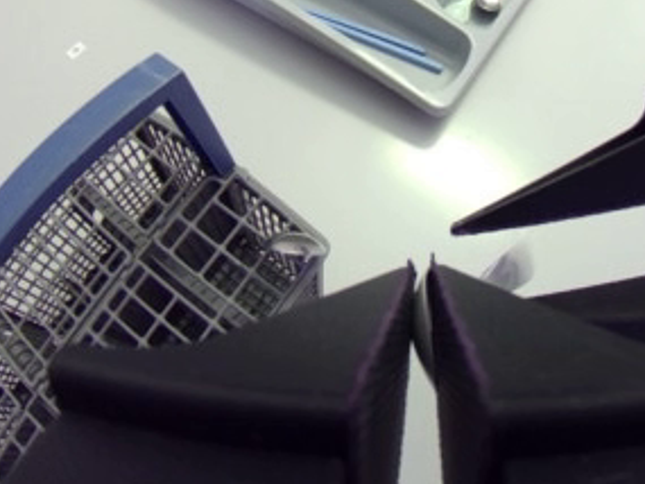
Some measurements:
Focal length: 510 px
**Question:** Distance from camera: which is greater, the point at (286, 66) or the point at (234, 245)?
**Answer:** The point at (286, 66) is further.

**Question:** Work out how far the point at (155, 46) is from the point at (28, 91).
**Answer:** That's roughly 0.135 metres.

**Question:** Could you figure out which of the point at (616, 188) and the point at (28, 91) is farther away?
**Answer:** The point at (28, 91) sits farther back.

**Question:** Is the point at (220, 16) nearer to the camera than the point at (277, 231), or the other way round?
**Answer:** Pretty sure it's the point at (277, 231).

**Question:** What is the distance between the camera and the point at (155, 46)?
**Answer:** About 0.430 metres from the camera.

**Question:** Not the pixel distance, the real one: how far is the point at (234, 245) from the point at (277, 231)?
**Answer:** I get 0.023 metres.

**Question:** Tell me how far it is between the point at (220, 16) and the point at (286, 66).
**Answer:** I'd say 0.090 metres.

